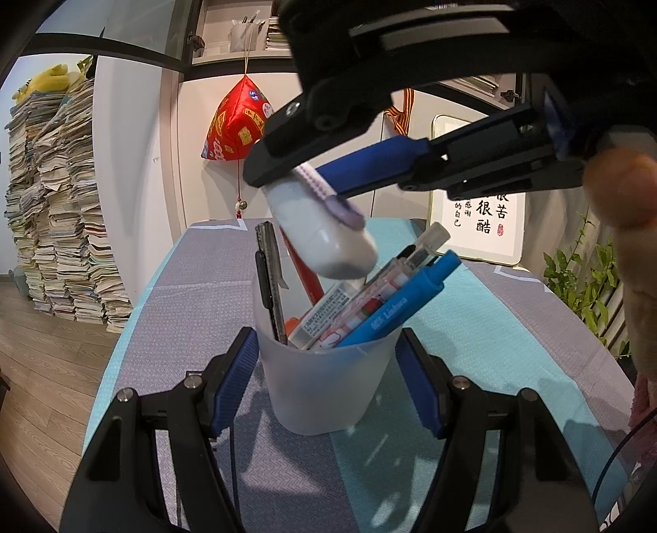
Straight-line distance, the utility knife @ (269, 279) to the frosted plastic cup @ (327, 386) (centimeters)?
5.1 centimetres.
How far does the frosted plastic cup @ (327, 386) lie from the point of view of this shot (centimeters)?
9.6 centimetres.
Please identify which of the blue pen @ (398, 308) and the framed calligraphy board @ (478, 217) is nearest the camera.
The blue pen.
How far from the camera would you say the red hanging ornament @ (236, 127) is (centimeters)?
37.2 centimetres.
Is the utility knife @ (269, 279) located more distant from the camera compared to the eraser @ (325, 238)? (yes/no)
Yes.
